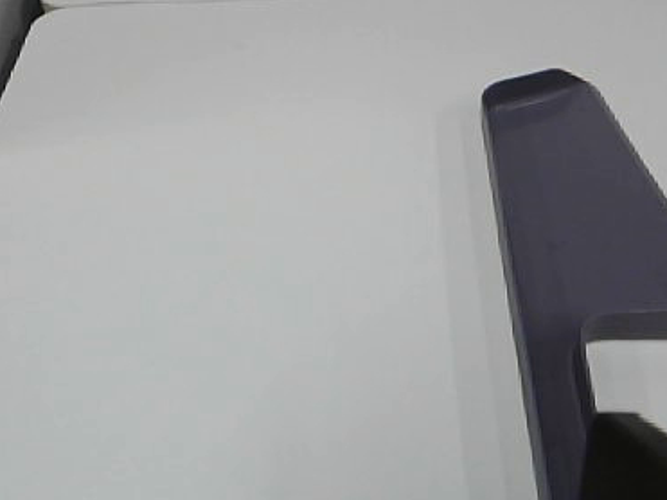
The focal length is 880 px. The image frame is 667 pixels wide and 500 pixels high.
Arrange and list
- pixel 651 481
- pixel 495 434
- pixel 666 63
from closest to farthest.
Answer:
pixel 651 481 → pixel 495 434 → pixel 666 63

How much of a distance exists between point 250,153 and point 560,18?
0.850 ft

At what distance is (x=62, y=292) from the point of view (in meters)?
0.492

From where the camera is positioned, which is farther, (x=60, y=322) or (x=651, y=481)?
(x=60, y=322)

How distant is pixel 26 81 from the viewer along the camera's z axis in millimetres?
631

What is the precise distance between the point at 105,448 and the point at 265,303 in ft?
0.378

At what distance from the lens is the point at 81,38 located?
0.666 metres

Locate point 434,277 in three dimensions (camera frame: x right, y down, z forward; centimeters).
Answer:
(5.5, 1.5, 49.2)

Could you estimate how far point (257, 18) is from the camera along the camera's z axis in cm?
67.5

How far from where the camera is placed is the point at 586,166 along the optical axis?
0.541m

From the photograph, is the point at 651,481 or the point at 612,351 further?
the point at 612,351

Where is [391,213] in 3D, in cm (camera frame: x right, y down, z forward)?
(3.4, -2.2, 52.7)

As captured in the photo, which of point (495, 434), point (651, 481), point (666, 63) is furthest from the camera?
point (666, 63)

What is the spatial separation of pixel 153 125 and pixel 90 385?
0.211m

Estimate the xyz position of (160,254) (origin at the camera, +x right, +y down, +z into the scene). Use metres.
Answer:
(-0.100, 0.003, 0.510)

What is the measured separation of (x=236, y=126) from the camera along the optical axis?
58.9 centimetres

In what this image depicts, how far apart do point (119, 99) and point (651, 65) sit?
36.5 cm

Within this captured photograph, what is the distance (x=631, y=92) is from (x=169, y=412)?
37.0cm

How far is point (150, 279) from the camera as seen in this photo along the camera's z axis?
0.497 metres

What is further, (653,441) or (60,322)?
(60,322)

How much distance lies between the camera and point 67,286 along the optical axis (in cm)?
49.4

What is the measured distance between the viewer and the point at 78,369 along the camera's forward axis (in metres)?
0.455

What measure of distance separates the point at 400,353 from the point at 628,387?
109mm
